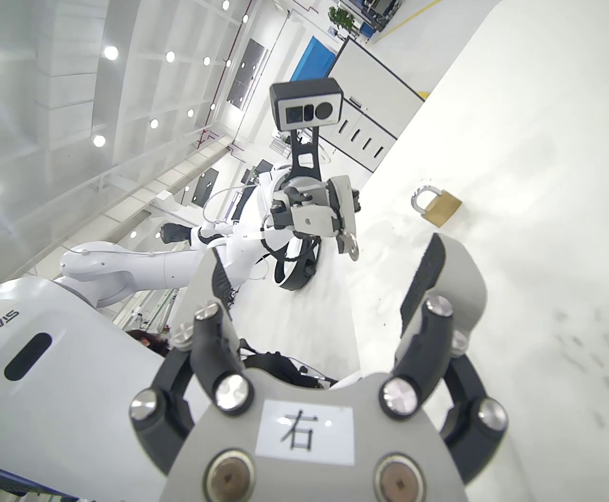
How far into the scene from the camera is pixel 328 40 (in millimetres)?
5168

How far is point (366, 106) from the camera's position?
80.54 inches

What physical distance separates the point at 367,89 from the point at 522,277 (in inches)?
88.89

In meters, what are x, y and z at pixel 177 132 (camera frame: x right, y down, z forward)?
(-2.973, -2.386, 5.063)

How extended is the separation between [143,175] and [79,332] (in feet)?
17.977

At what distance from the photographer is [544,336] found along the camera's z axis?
0.510 feet

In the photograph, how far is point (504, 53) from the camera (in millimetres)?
324

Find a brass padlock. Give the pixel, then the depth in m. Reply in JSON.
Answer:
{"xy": [439, 206], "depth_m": 0.294}

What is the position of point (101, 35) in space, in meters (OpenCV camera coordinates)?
(-2.567, -2.501, 2.486)

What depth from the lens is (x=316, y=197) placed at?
20.4 cm

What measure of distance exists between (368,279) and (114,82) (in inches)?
178.39

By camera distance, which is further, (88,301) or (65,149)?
(65,149)

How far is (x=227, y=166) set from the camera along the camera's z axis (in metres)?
5.848

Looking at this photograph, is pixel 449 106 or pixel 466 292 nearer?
pixel 466 292

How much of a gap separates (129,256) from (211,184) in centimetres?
590.3

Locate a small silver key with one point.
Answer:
[353,246]

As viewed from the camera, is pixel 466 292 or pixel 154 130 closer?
pixel 466 292

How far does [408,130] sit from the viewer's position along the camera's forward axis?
0.503m

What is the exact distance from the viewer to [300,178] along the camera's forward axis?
0.785 feet
